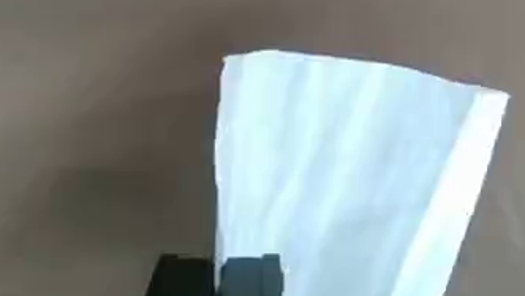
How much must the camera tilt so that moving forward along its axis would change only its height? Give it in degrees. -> 27°.
